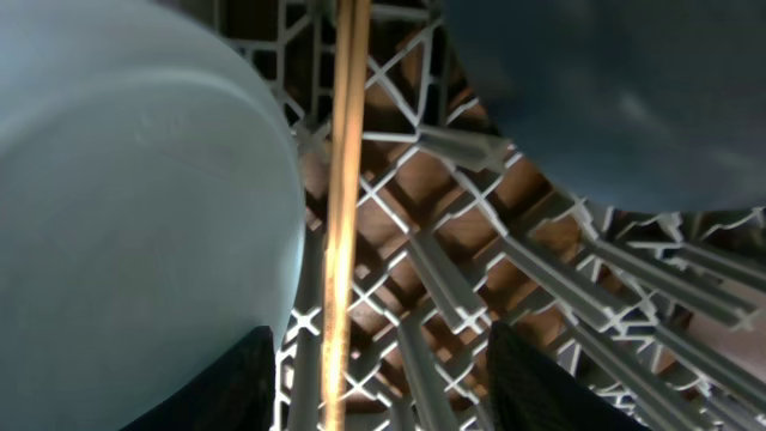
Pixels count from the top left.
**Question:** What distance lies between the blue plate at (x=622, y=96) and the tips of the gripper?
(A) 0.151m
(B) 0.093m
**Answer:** B

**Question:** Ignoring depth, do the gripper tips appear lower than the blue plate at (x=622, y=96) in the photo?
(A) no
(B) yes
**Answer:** B

